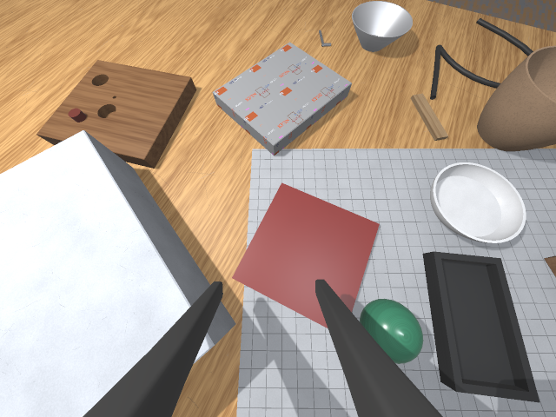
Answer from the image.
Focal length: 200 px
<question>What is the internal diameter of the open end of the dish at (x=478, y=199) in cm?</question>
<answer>8.0 cm</answer>
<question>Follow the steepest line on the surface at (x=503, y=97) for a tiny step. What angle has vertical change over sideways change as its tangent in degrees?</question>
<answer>82 degrees</answer>
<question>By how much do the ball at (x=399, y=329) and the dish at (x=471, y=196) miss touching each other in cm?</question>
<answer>9.1 cm</answer>
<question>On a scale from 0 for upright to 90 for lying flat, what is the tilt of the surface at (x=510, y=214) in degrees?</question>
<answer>29 degrees</answer>
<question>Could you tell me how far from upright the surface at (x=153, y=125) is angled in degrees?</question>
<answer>90 degrees</answer>
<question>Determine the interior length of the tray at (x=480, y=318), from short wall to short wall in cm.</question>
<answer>9.1 cm</answer>
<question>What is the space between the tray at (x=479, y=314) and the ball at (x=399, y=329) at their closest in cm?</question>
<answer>2.7 cm</answer>
